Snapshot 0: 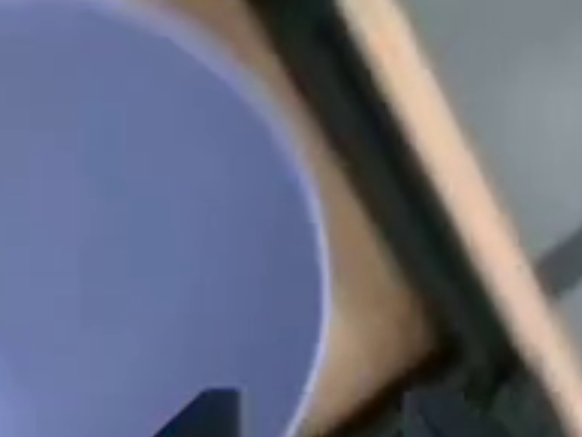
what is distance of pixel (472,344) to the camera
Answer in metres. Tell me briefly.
The scene depth at pixel (472,344) is 0.336 m.
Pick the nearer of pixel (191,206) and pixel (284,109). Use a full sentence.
Between pixel (284,109) and pixel (191,206), the nearer to the camera turns out to be pixel (191,206).
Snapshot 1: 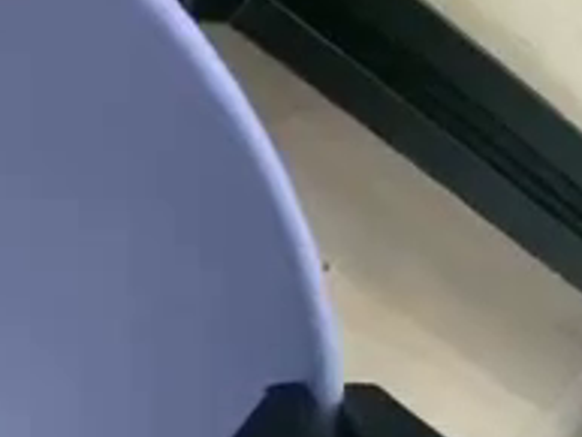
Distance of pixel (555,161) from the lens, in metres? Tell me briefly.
Along the camera's viewing axis, pixel (555,161) is 0.160 m out.
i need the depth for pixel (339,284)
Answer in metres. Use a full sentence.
From where the picture was taken, pixel (339,284) is about 0.182 m away.
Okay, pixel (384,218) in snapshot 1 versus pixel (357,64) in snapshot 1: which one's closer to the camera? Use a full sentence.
Of pixel (384,218) in snapshot 1 and pixel (357,64) in snapshot 1, the shallower in depth is pixel (357,64) in snapshot 1.
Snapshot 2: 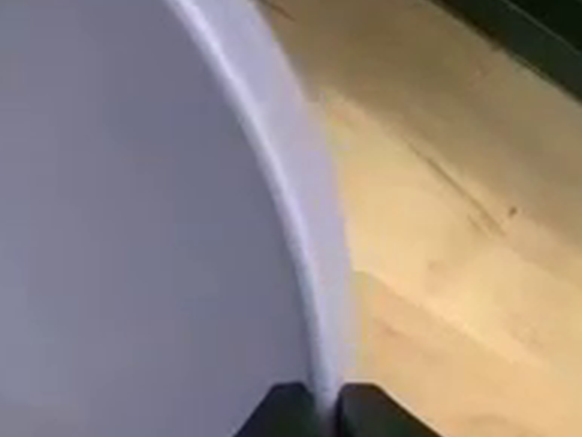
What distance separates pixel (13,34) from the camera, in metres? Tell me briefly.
From the lens, pixel (13,34) is about 0.122 m away.
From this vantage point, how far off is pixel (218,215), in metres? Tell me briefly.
The depth of pixel (218,215) is 0.118 m.
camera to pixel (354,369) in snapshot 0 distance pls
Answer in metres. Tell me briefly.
The scene depth at pixel (354,369) in snapshot 0 is 0.342 m.
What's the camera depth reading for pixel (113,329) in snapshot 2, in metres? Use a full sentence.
Along the camera's viewing axis, pixel (113,329) in snapshot 2 is 0.135 m out.
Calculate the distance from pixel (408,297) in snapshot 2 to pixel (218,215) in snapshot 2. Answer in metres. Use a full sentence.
Measured in 3D, the distance from pixel (408,297) in snapshot 2 to pixel (218,215) in snapshot 2 is 0.106 m.
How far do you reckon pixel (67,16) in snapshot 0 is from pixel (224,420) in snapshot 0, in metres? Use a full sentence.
Measured point to point, pixel (67,16) in snapshot 0 and pixel (224,420) in snapshot 0 are 0.148 m apart.
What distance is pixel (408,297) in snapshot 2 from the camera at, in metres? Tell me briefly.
Pixel (408,297) in snapshot 2 sits 0.217 m from the camera.
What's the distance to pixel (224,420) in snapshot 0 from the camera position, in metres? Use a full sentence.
Along the camera's viewing axis, pixel (224,420) in snapshot 0 is 0.096 m out.
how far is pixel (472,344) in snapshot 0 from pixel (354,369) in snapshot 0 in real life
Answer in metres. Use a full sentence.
Measured in 3D, the distance from pixel (354,369) in snapshot 0 to pixel (472,344) in snapshot 0 is 0.041 m.
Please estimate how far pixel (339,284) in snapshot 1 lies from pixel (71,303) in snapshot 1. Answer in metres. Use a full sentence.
A straight line from pixel (339,284) in snapshot 1 to pixel (71,303) in snapshot 1 would be 0.067 m long.
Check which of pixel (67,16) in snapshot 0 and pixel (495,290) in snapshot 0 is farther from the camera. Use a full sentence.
From the camera's viewpoint, the farther of pixel (67,16) in snapshot 0 and pixel (495,290) in snapshot 0 is pixel (495,290) in snapshot 0.
